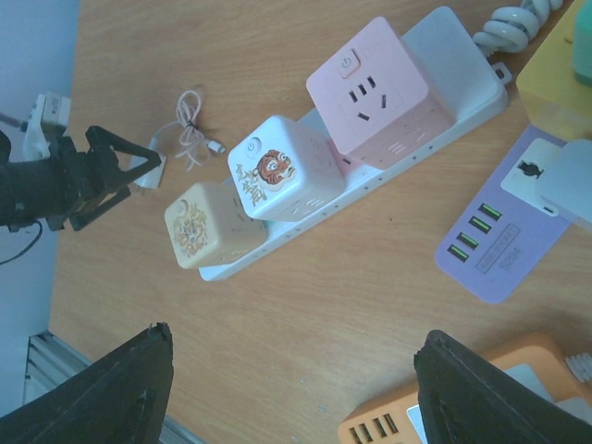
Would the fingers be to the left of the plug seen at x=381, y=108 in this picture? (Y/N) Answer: Y.
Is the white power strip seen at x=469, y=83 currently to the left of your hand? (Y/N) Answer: N.
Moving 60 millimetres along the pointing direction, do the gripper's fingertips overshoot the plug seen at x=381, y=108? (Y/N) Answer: N.
